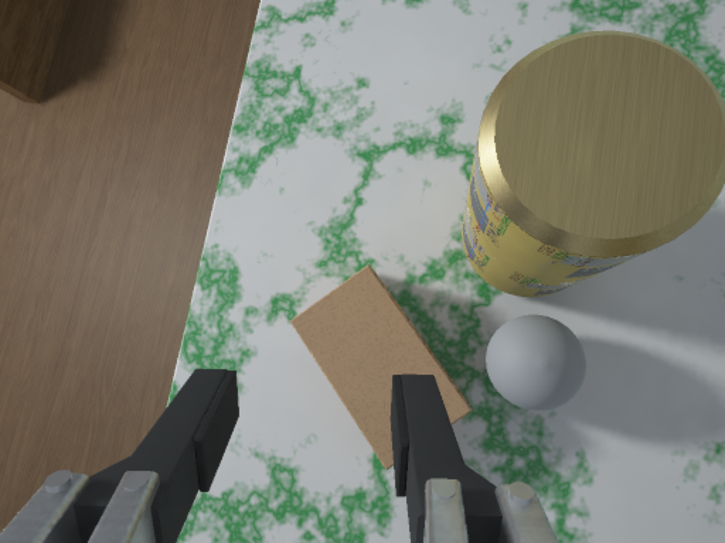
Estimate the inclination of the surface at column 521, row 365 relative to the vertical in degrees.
65 deg
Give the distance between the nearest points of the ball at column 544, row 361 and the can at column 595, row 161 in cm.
1.0 cm
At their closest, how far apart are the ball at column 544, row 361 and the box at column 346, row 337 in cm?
1.4 cm
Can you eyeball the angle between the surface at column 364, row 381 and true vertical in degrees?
90 deg
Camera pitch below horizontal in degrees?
77 deg
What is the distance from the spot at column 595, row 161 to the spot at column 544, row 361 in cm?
9.6 cm
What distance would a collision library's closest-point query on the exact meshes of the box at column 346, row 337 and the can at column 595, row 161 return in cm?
4.2 cm
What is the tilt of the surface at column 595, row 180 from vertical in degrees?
90 deg
